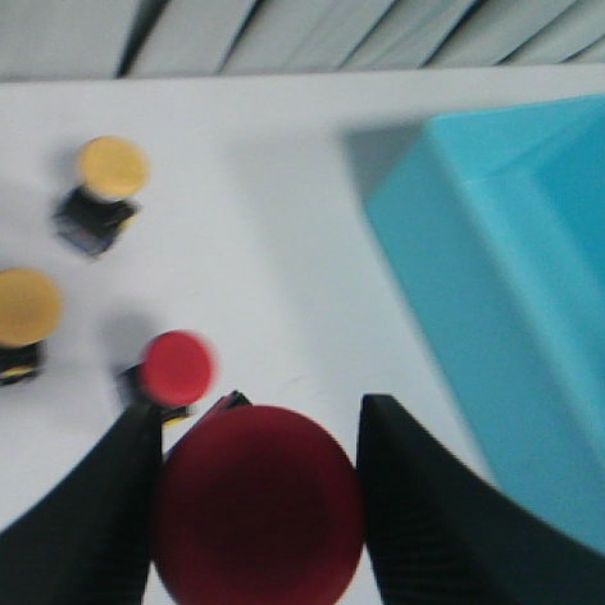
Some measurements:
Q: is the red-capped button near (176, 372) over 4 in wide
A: No.
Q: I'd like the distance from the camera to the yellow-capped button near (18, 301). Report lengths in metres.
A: Approximately 0.297 m.
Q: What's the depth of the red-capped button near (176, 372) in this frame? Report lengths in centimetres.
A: Approximately 31.5 cm.
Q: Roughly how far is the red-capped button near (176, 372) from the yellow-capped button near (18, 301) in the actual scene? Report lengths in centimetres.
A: Approximately 8.2 cm.
